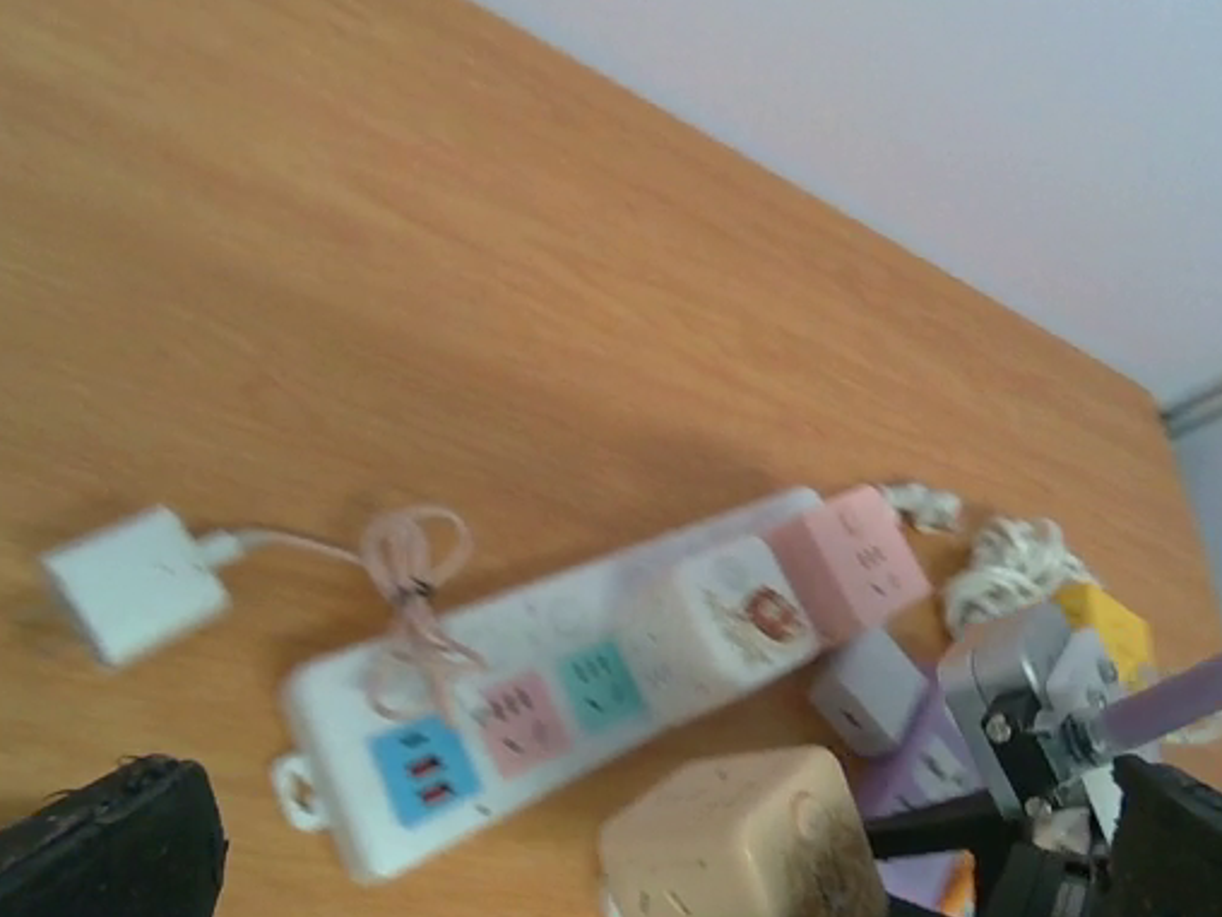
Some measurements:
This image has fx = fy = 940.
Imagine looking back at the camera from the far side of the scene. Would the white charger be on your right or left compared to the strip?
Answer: Right
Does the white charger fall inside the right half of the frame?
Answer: No
